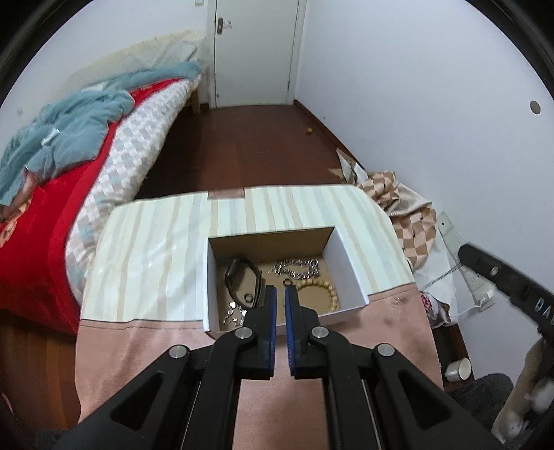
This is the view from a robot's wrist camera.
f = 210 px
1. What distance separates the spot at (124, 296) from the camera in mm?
about 249 mm
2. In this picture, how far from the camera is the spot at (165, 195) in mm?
about 1010 mm
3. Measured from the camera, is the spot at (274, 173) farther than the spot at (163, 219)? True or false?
true
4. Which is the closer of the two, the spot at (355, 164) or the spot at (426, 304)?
the spot at (426, 304)
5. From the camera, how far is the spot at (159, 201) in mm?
about 374 mm
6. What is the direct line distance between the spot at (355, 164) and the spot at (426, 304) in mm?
about 672 mm
